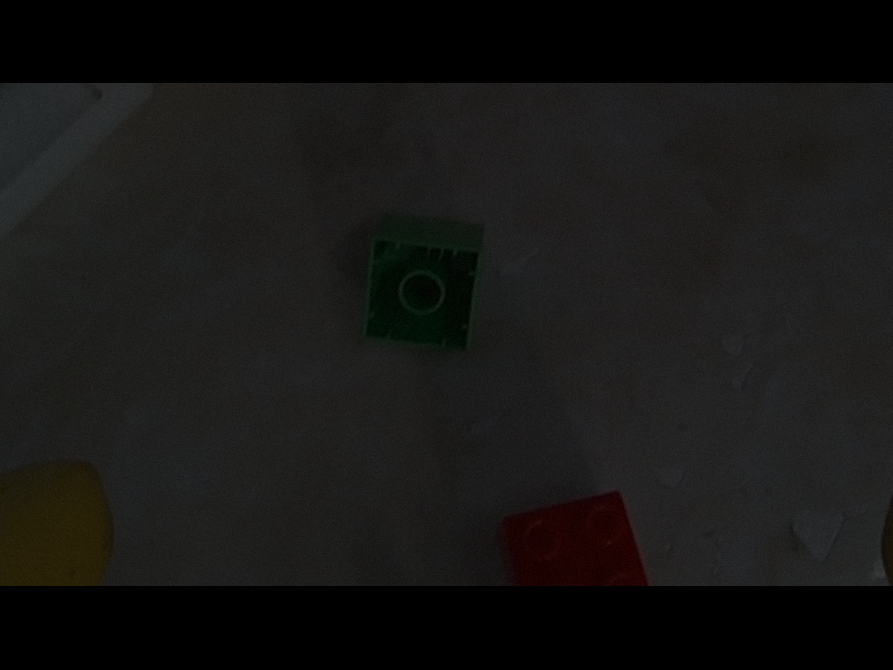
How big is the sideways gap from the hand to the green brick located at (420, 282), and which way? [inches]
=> left 0.9
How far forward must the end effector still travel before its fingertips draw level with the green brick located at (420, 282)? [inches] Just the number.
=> 5.0
